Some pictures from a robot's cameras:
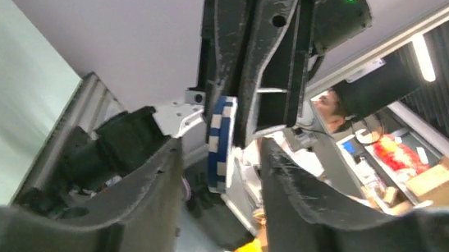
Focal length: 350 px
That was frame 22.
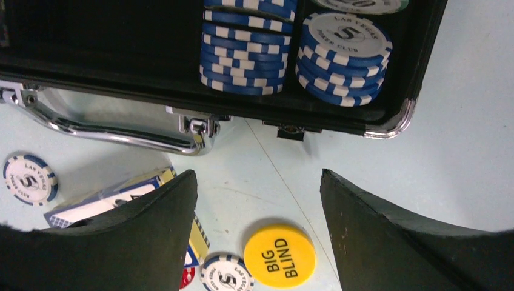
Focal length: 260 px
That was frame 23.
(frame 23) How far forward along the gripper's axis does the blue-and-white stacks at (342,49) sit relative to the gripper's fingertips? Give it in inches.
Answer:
0.6 in
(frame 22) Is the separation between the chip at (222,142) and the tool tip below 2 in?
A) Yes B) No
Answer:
A
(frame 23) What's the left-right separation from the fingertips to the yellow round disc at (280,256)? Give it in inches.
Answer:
Right: 0.6 in
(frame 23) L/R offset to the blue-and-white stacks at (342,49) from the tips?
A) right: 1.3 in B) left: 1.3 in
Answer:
A
